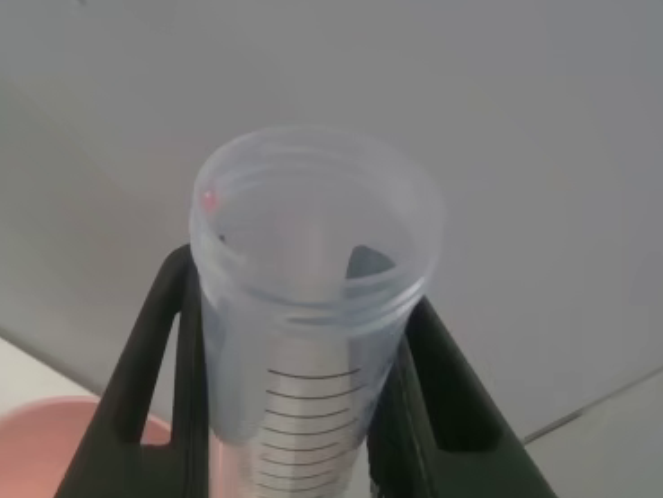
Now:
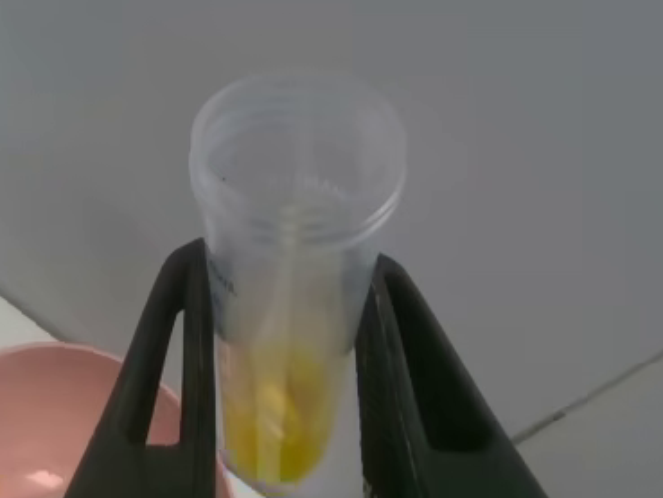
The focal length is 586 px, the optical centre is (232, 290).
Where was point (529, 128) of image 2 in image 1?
[570, 136]
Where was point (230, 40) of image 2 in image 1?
[228, 41]
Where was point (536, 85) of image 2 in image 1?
[583, 89]
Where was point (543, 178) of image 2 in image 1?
[581, 189]
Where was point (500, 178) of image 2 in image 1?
[534, 190]
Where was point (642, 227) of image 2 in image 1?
out of view
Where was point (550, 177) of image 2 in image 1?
[589, 187]
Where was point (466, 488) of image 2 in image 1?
on the gripper
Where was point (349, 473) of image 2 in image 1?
[357, 474]
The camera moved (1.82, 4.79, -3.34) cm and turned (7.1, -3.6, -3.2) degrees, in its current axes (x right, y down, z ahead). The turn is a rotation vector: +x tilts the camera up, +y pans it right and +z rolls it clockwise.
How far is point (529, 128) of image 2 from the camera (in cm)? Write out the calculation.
In image 1: (570, 136)
Lens distortion: small
Without the rotation = (570, 136) rotated by (-7.1, 3.6, 3.2) degrees = (619, 227)
Shift in y = 227 - 128 = 99 px
Pixels from centre = 227 - 290 = -63 px
Depth = (focal length * move down - pixels from centre * move ahead) / shift = (586 * 4.79 - (-63) * (-3.34)) / 99 = (2806.94 - 210.42) / 99 = 2596.52 / 99 = 26.2 cm
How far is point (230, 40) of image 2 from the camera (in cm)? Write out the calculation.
In image 1: (228, 41)
Lens distortion: small
Without the rotation = (228, 41) rotated by (-7.1, 3.6, 3.2) degrees = (276, 124)
Shift in y = 124 - 40 = 84 px
Pixels from centre = 124 - 290 = -166 px
Depth = (focal length * move down - pixels from centre * move ahead) / shift = (586 * 4.79 - (-166) * (-3.34)) / 84 = (2806.94 - 554.44) / 84 = 2252.5 / 84 = 26.8 cm
